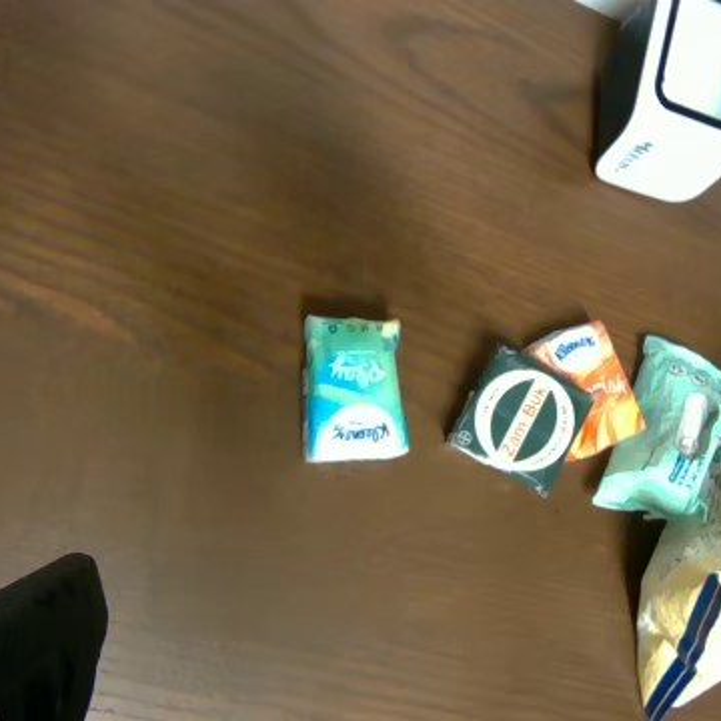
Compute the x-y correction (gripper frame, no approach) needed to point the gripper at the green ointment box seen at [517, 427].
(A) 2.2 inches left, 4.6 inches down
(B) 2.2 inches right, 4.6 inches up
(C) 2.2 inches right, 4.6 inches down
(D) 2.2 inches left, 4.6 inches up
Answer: (C)
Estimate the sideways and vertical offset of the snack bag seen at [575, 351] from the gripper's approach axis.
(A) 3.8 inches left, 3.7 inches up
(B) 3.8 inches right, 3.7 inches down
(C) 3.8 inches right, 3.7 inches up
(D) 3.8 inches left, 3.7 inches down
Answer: (B)
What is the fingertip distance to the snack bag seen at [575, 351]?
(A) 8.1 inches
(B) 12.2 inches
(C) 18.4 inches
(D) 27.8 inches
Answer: (B)
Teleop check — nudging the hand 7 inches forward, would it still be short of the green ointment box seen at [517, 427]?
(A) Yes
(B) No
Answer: (A)
